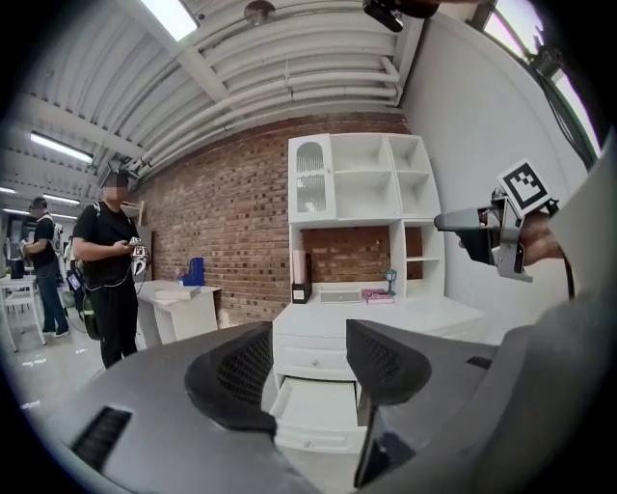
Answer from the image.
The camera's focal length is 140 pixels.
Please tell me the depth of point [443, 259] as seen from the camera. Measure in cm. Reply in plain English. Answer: Relative to the camera, point [443, 259] sits at a depth of 73.4 cm.
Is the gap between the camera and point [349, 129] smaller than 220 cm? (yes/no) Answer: Yes.
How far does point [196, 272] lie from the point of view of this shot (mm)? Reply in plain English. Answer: From the lens, point [196, 272] is about 1298 mm away.
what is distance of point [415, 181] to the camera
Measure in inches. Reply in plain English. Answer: Seen from the camera, point [415, 181] lies at a depth of 35.4 in.
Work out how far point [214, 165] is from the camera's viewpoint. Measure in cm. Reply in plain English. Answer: The depth of point [214, 165] is 140.9 cm.
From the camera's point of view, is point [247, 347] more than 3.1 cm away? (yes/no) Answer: Yes.
